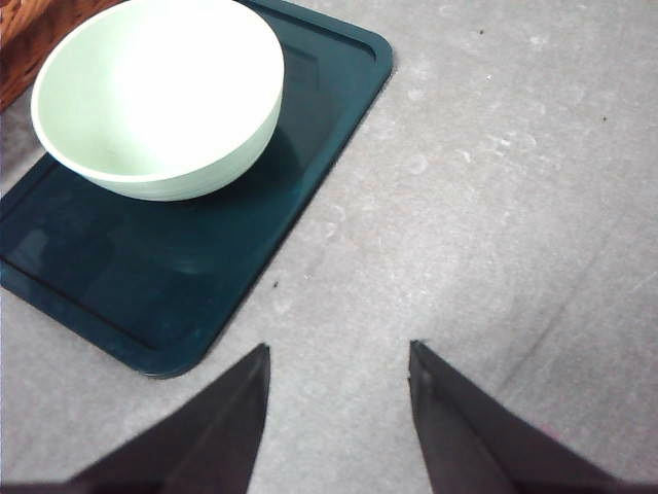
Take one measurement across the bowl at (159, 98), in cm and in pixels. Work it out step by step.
Real span ~ 12.6 cm
Edge pixels: (30, 100), (281, 100)
Apparent span = 281 - 30 = 251 px
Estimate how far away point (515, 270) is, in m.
0.262
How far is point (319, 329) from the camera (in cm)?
25.1
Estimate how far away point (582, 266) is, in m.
0.263
